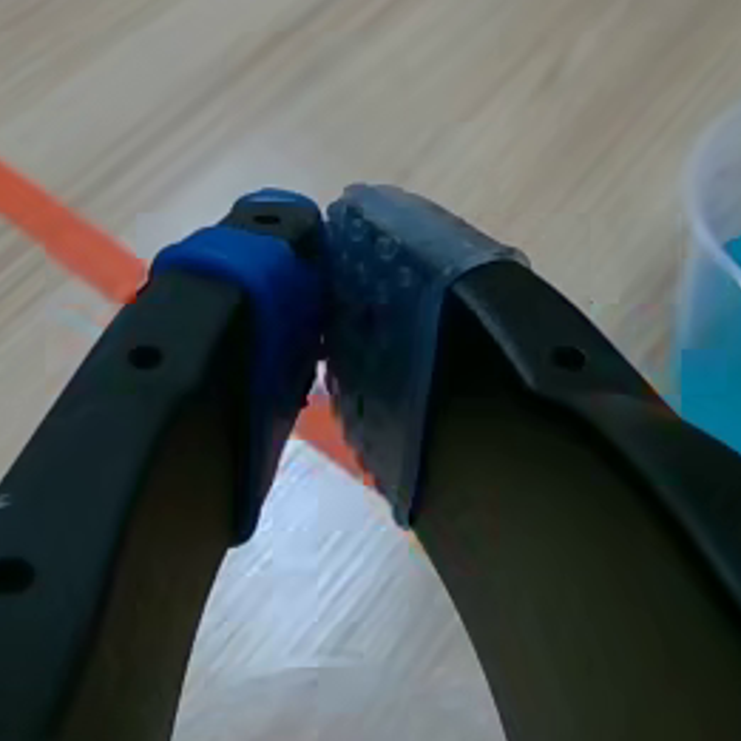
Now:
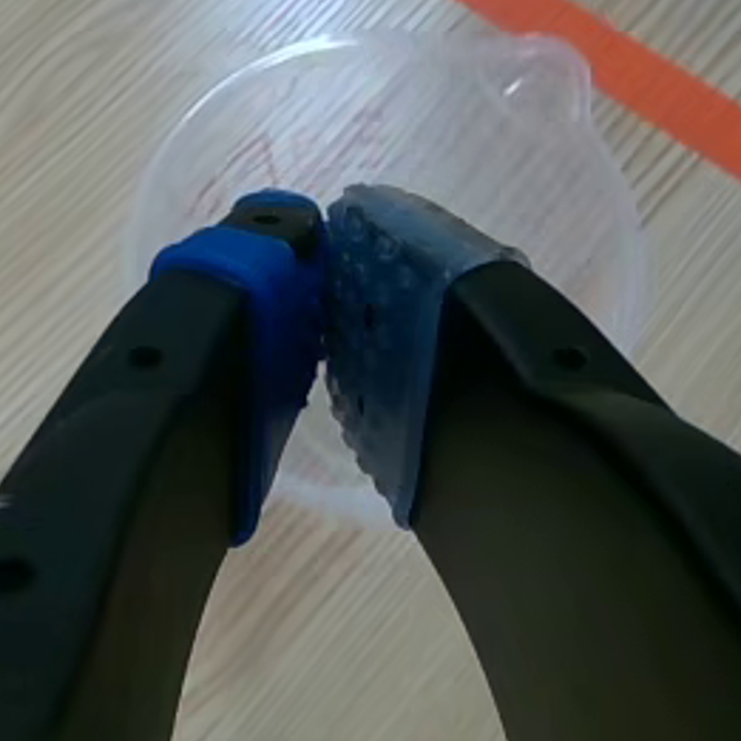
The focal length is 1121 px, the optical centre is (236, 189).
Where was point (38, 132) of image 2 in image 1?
out of view
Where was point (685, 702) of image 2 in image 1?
on the gripper
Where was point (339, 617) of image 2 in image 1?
out of view
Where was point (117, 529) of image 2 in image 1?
on the gripper
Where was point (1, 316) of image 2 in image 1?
out of view
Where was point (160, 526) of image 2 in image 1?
on the gripper
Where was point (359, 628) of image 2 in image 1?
out of view
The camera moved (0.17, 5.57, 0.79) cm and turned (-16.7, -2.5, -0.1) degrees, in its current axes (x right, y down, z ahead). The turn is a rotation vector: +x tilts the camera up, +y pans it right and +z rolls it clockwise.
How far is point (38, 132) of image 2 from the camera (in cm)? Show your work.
Same point in image 1: out of view, so can't triangulate
Depth by eye ≈ 32.9 cm
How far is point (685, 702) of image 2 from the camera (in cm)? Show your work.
Same point in image 1: it moves with the camera, so can't triangulate
Depth by eye ≈ 6.1 cm
